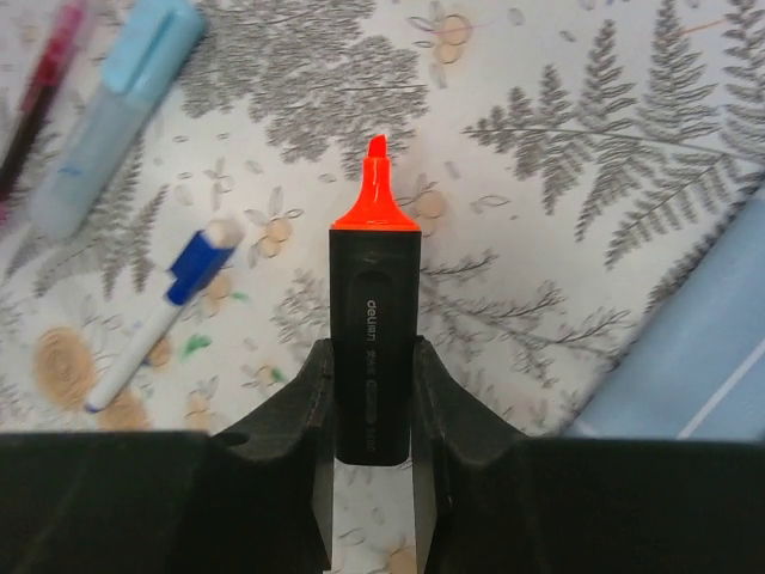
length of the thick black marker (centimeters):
9.8
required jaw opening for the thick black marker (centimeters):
2.5
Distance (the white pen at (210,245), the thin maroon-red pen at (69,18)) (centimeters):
12.8
